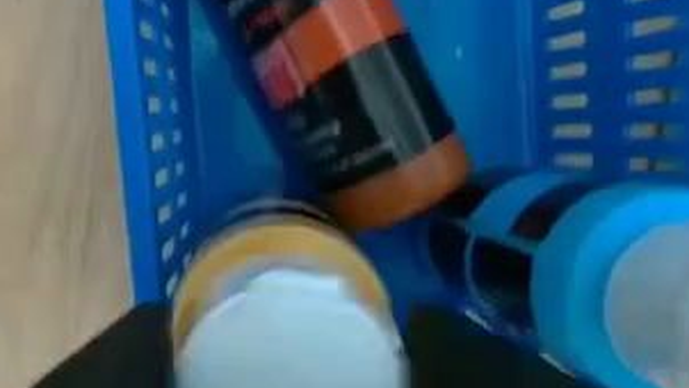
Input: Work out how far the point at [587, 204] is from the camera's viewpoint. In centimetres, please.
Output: approx. 12.8 centimetres
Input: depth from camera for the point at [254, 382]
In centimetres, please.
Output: approx. 8.6 centimetres
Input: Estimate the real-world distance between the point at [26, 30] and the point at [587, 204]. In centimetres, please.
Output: approx. 12.9 centimetres
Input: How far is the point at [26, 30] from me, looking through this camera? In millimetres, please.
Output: approx. 169 millimetres
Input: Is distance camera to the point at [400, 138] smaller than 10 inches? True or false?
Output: true
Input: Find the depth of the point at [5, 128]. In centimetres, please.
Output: approx. 17.0 centimetres
